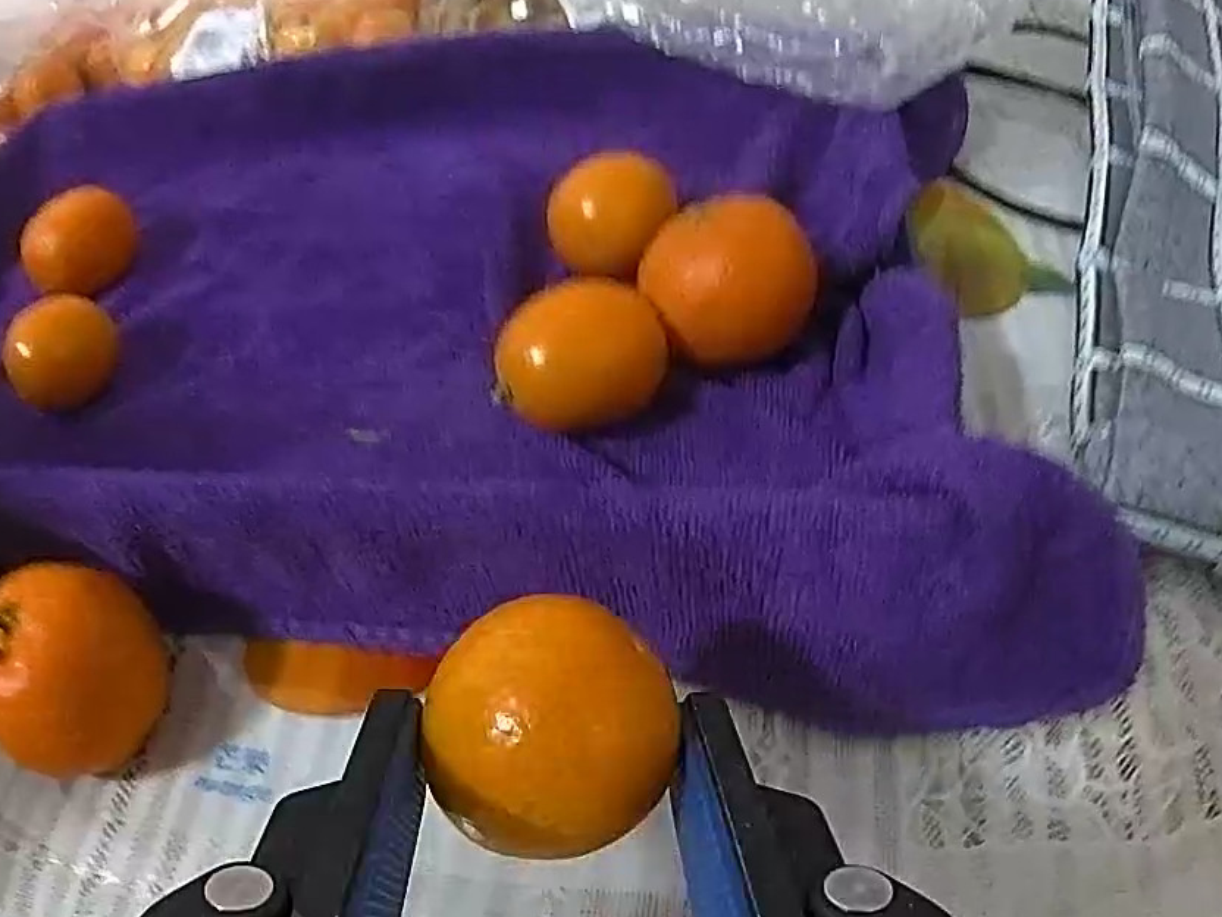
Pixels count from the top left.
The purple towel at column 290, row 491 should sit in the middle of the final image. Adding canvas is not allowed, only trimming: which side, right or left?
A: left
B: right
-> B
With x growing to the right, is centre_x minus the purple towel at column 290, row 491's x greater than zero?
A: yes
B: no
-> A
